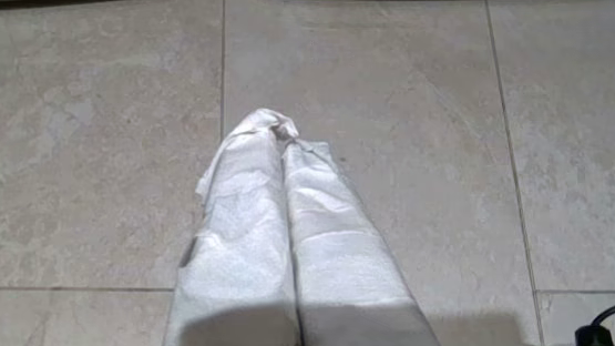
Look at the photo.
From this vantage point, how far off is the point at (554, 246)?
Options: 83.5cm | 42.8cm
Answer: 83.5cm
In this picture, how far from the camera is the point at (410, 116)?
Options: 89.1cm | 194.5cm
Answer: 89.1cm
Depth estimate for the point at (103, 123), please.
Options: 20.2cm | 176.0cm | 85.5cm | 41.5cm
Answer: 85.5cm
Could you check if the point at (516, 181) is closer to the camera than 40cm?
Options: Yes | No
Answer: No
